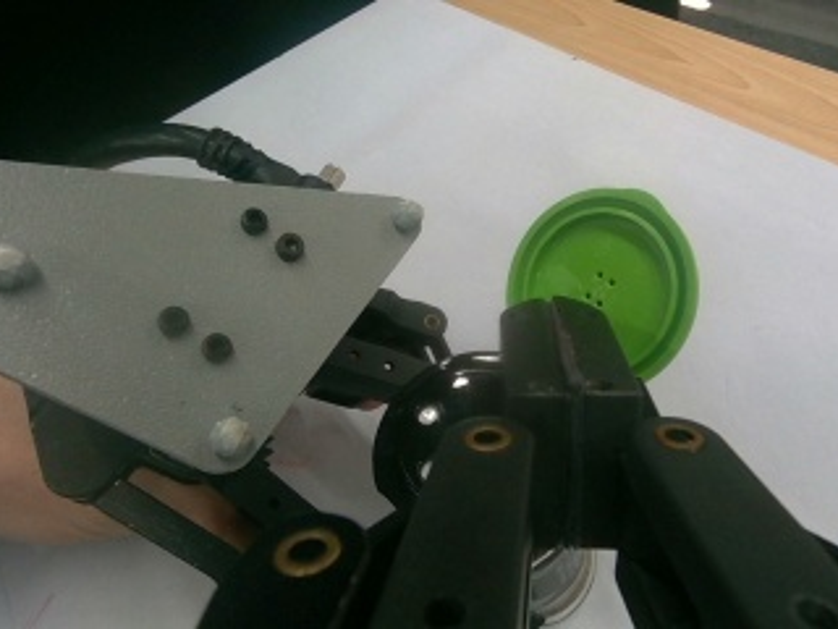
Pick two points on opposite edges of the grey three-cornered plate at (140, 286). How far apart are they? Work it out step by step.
Real size ≈ 4.2 cm
Opposite edges: (159, 449), (184, 178)
Apparent size = √((184 − 159)² + (449 − 178)²) = 272 px
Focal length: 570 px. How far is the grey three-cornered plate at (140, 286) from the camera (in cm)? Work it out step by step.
Distance = focal length × real size ÷ apparent size = 570 × 4.2 ÷ 272 = 8.8 cm
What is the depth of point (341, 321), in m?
0.099
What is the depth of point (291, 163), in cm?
34.6
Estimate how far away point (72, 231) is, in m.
0.080
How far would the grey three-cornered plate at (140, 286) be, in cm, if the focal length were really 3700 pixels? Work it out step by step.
Distance = focal length × real size ÷ apparent size = 3700 × 4.2 ÷ 272 = 57.1 cm
